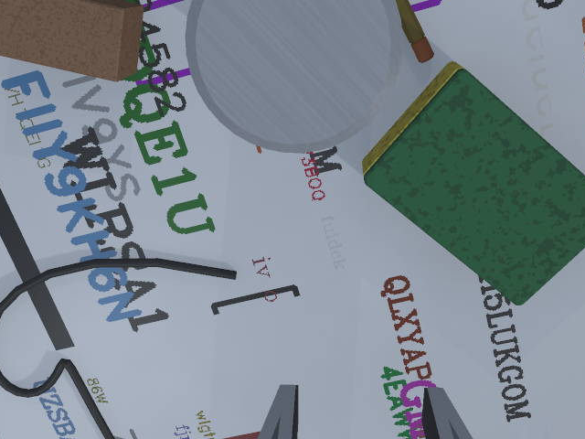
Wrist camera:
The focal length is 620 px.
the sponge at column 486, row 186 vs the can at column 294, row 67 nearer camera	The can
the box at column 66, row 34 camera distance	27.8 cm
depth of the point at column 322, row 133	19.4 cm
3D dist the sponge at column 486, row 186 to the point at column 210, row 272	15.4 cm
